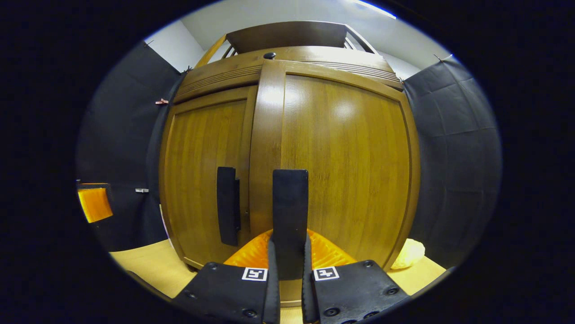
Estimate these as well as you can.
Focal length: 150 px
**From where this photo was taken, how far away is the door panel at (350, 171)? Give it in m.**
0.21

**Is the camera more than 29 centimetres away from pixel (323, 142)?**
Nope

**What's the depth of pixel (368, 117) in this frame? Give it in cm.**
22

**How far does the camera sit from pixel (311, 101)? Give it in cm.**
22

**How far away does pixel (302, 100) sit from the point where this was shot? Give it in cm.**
21

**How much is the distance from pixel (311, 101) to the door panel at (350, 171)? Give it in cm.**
14

